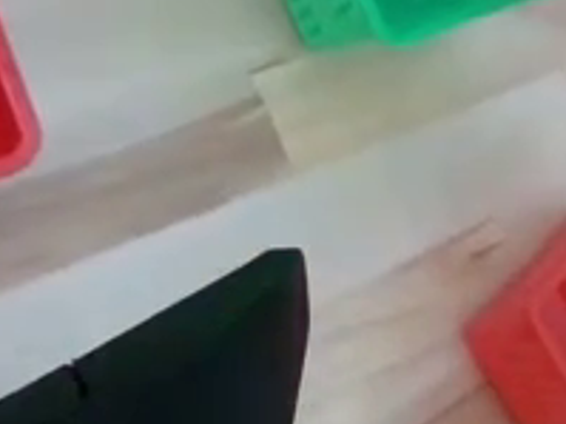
Prompt: Please give distance of the spot at (35, 305) from the spot at (35, 89). Give it in cm. Round it.
Response: 6 centimetres.

Prompt: distance from camera to the spot at (183, 266)? Give it in cm. Round it.
Response: 30 centimetres.

Prompt: The spot at (183, 266) from the spot at (291, 149), distance? Give it in cm. Round it.
Response: 6 centimetres.

Prompt: What distance separates the spot at (291, 149) from the camera? Give it in cm. Round it.
Response: 32 centimetres.

Prompt: the depth at the spot at (294, 280)? Give it in cm. Round it.
Response: 10 centimetres.

Prompt: how far is it the spot at (86, 266) to the spot at (294, 280)
Give it in cm. Round it.
Response: 19 centimetres.

